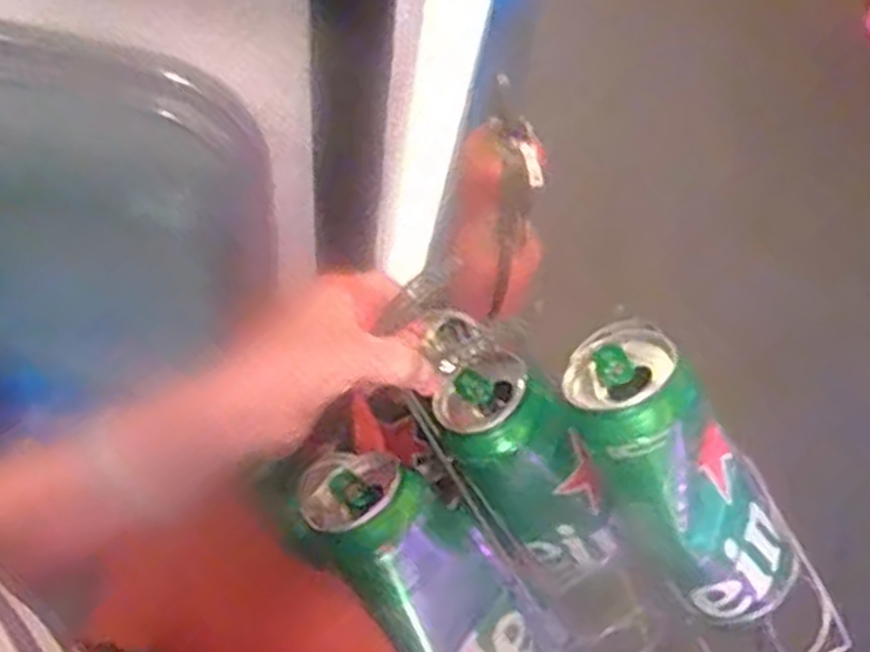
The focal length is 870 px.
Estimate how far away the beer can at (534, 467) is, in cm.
50.9
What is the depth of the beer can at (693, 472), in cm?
44.4
